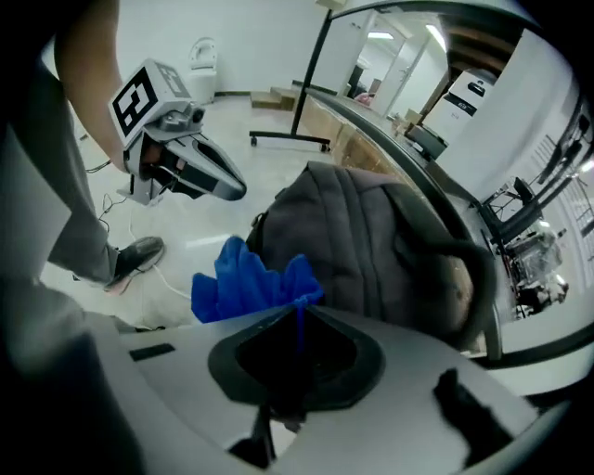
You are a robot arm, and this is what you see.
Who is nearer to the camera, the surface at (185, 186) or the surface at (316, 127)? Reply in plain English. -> Out of the surface at (185, 186) and the surface at (316, 127), closest to the camera is the surface at (185, 186).
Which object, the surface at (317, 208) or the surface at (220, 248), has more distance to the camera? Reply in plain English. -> Given the surface at (317, 208) and the surface at (220, 248), the farther one from the lens is the surface at (220, 248).
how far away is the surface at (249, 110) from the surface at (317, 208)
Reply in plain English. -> A string stretched from the surface at (317, 208) to the surface at (249, 110) would measure 187.3 centimeters.
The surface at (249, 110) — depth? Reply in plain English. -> Seen from the camera, the surface at (249, 110) lies at a depth of 122.6 centimeters.
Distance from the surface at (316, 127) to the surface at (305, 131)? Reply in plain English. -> Taking depth into account, the surface at (305, 131) and the surface at (316, 127) are 14.4 centimeters apart.
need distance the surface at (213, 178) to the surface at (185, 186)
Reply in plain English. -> A string stretched from the surface at (213, 178) to the surface at (185, 186) would measure 7.5 centimeters.
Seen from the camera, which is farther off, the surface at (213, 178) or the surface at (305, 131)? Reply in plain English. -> Comparing the surface at (213, 178) with the surface at (305, 131), the object at greater depth is the surface at (305, 131).
